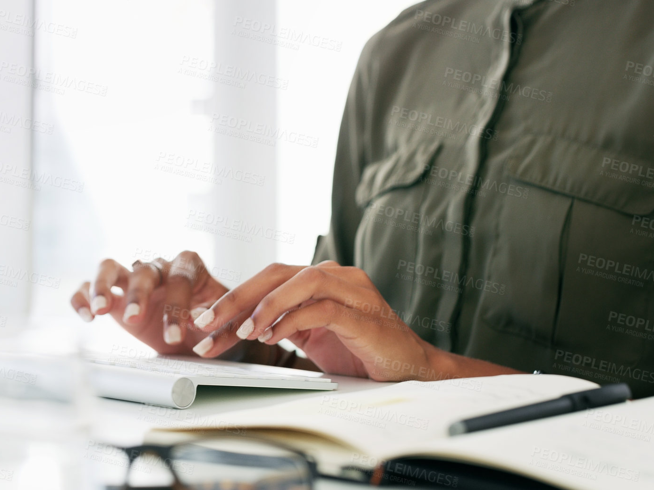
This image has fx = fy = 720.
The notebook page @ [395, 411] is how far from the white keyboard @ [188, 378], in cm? 10.8 cm
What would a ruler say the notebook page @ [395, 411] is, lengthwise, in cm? 20.5 cm
